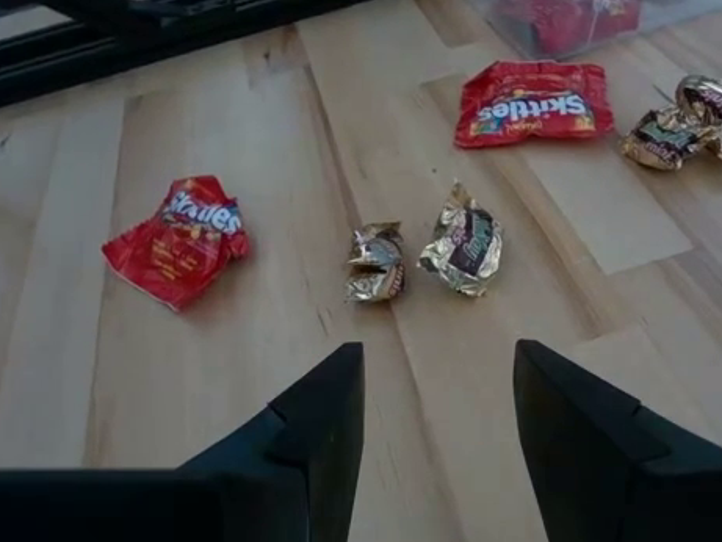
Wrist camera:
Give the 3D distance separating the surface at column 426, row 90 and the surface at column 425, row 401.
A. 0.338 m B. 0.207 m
B. 0.207 m
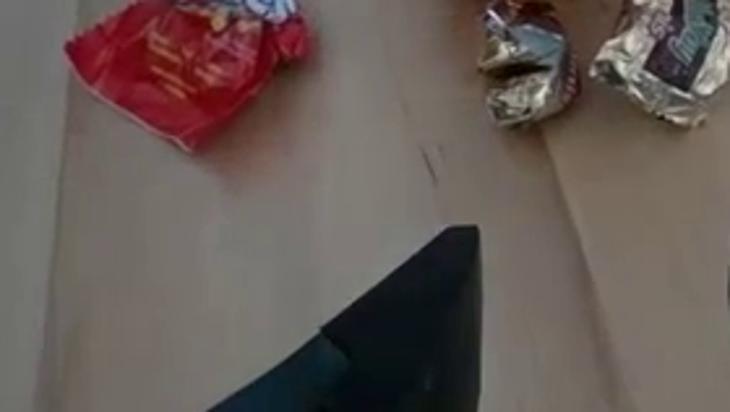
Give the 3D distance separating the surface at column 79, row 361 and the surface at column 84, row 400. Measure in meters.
0.011 m.
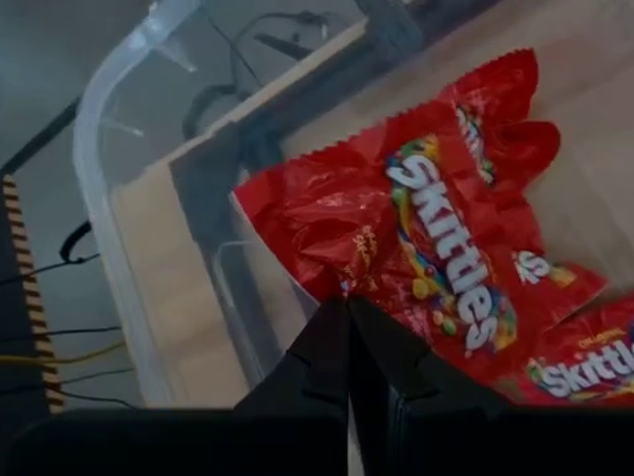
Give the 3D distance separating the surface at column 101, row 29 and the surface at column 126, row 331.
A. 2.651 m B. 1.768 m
B. 1.768 m
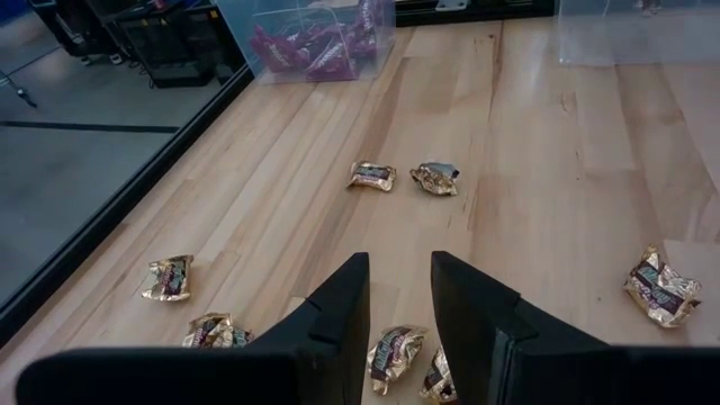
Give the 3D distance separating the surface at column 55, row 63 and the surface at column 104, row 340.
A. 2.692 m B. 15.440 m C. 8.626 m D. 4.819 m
D. 4.819 m
